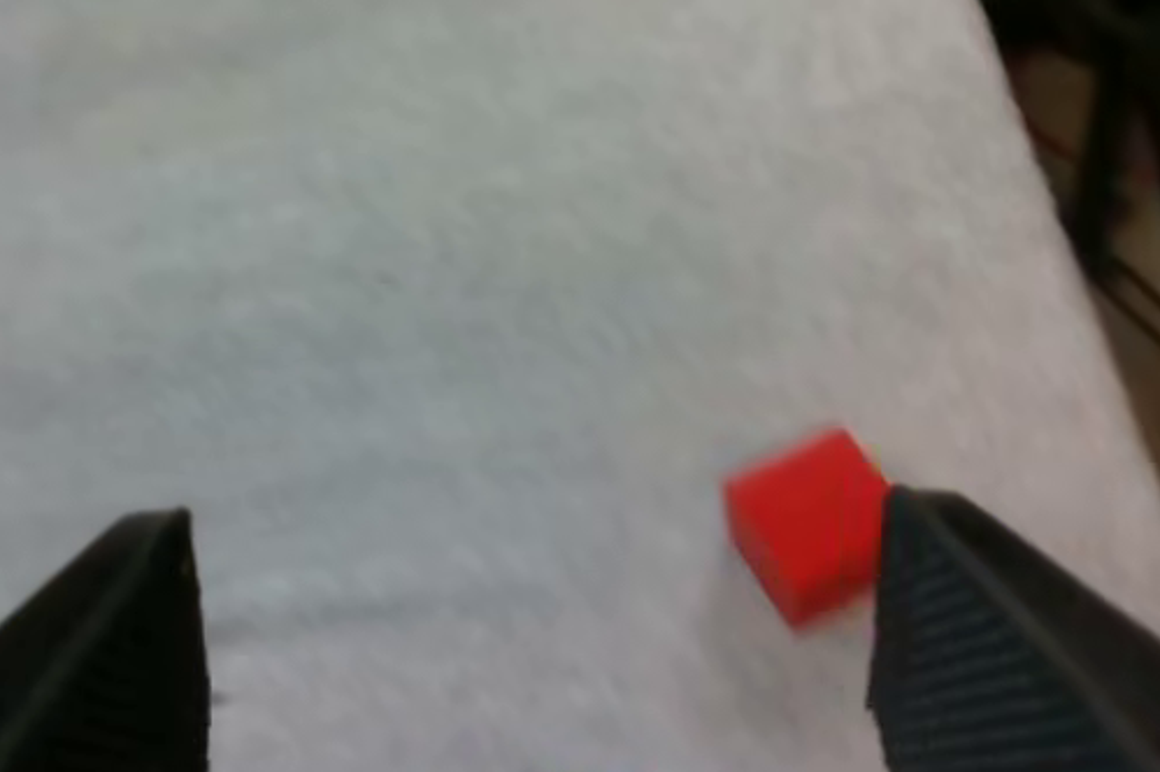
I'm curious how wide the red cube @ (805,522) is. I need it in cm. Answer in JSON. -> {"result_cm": 4.7}
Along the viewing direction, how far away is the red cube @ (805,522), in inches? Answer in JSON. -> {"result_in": 15.6}
